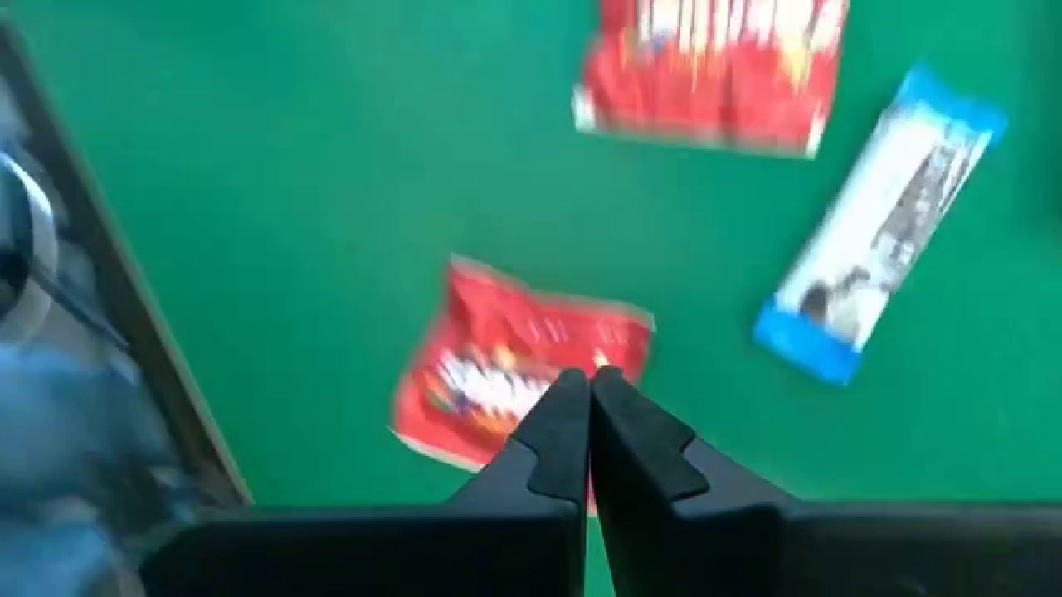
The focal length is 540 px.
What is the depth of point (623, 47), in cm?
19.1
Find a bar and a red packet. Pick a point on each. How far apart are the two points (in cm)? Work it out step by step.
Bar: pixel (878, 224), depth ≈ 17.2 cm
Red packet: pixel (523, 365), depth ≈ 19.0 cm
Difference in the image plane ≈ 12.4 cm
Depth difference = 19.0 − 17.2 = 1.8 cm
Distance = √(difference in the image plane² + depth difference²) = √(12.4² + 1.8²) = 12.5 cm
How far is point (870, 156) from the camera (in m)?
0.17
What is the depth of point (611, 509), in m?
0.08
